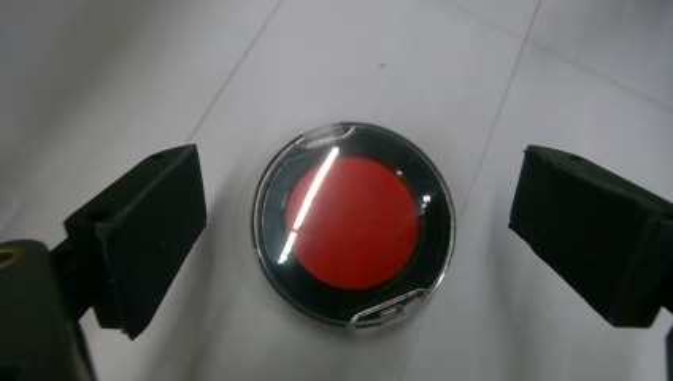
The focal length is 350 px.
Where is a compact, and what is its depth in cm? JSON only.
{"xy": [354, 223], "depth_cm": 10.5}
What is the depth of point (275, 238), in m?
0.101
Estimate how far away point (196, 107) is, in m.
0.117
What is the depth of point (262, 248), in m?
0.100
